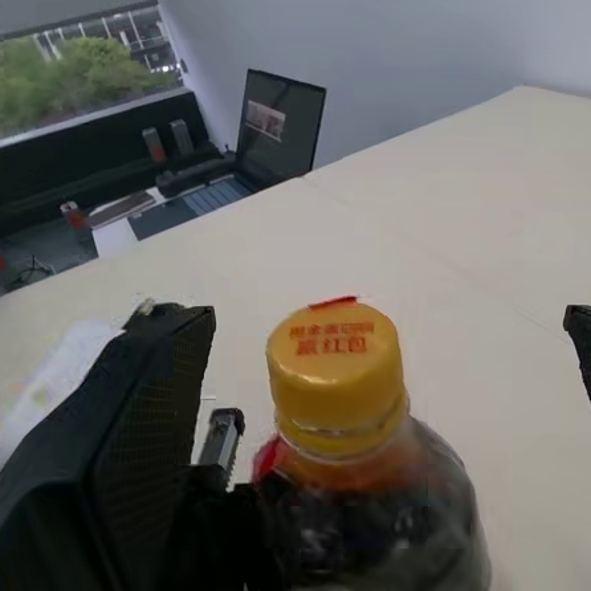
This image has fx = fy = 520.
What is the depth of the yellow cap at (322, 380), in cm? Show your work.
Real size ≈ 2.4 cm
Endpoints: (271, 389), (401, 367)
Size in the image = √((401 − 271)² + (389 − 367)²) = 132 px
Depth = focal length × real size ÷ size in the image = 520 × 2.4 ÷ 132 = 9.5 cm
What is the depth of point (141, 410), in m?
0.07
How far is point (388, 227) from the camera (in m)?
0.53
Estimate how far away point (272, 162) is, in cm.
98.0
